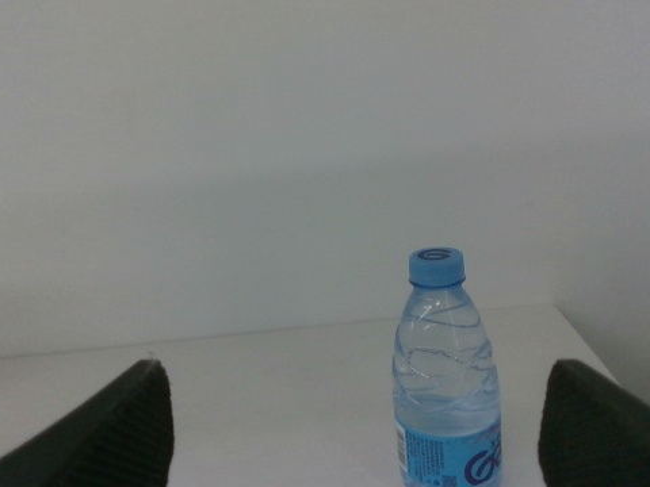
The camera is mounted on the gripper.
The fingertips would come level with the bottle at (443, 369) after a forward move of 21cm.
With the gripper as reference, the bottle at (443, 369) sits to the right.
